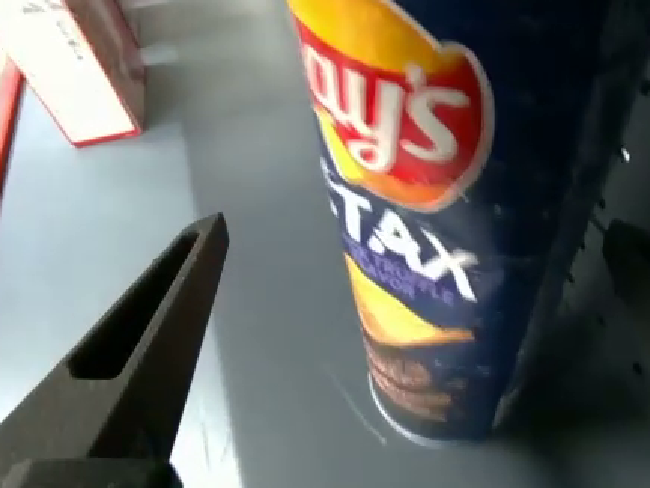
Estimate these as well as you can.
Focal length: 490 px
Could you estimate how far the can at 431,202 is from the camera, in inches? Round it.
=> 4 in.
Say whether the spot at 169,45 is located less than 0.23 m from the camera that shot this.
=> No.
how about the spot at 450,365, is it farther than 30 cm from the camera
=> No.
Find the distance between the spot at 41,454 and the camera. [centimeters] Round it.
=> 7 cm.
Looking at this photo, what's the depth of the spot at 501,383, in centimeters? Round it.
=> 15 cm.
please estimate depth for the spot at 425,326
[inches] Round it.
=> 5 in.
